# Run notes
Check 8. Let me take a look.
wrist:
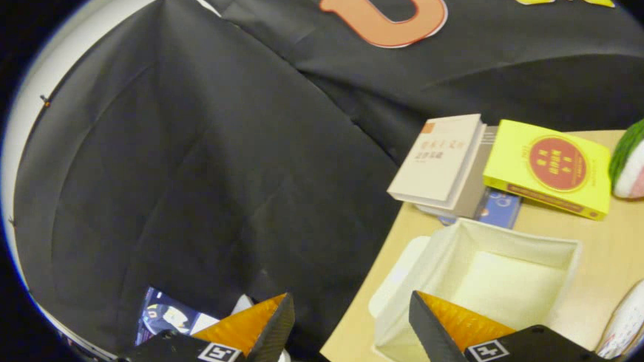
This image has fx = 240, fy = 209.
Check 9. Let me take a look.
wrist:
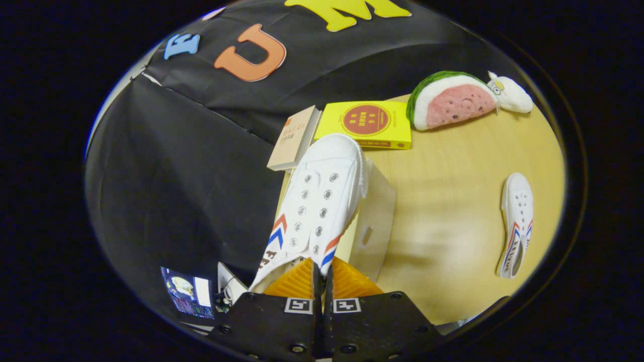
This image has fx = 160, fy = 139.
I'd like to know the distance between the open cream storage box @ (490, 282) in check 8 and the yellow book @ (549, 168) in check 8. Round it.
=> Approx. 0.27m.
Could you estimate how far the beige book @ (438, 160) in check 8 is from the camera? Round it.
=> Approx. 0.47m.
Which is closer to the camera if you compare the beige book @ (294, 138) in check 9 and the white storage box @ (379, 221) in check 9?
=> The white storage box.
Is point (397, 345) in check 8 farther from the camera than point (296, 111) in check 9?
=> Nope.
